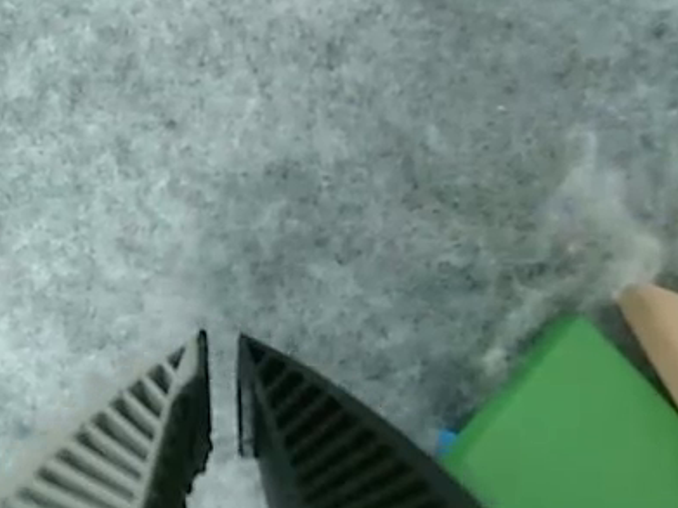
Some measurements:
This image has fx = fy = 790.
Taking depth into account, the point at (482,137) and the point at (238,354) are 0.053 metres apart.
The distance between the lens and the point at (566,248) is 0.134 metres.
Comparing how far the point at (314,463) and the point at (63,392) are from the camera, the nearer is the point at (314,463).
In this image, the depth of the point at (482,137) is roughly 0.132 metres.
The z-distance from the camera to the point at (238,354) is 0.124 metres.
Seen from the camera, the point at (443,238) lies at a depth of 0.132 metres.
